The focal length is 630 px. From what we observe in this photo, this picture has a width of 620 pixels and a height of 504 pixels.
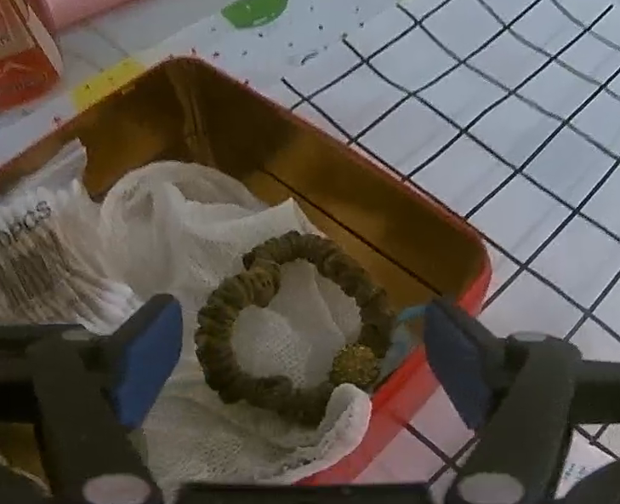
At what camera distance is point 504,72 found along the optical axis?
0.366m

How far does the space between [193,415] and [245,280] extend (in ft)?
0.154

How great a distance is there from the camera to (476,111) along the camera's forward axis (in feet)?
1.133

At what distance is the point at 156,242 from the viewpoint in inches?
9.57

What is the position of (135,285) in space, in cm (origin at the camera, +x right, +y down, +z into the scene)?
(-6.5, 1.4, 23.3)

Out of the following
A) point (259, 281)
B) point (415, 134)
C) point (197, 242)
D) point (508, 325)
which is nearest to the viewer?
point (259, 281)

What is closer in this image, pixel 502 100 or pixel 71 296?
pixel 71 296

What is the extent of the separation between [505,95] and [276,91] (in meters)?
0.135

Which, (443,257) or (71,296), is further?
(443,257)

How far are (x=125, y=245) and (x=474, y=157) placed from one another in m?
0.188

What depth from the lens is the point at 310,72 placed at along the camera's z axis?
366 mm

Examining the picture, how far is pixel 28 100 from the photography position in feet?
1.223

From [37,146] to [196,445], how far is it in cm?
15.2

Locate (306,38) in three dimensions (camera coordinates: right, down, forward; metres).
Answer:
(-0.002, -0.138, 0.398)

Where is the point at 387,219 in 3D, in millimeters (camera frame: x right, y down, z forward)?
(31, -13, 256)

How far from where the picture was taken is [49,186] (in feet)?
0.768

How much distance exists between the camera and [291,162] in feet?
0.936

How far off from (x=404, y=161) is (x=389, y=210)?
8.6 cm

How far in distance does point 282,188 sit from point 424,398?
0.124 m

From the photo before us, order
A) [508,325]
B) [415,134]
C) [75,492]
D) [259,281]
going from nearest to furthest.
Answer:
[75,492]
[259,281]
[508,325]
[415,134]

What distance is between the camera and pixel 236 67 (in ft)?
1.252

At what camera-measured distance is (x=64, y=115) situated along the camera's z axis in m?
0.357

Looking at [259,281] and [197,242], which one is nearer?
[259,281]
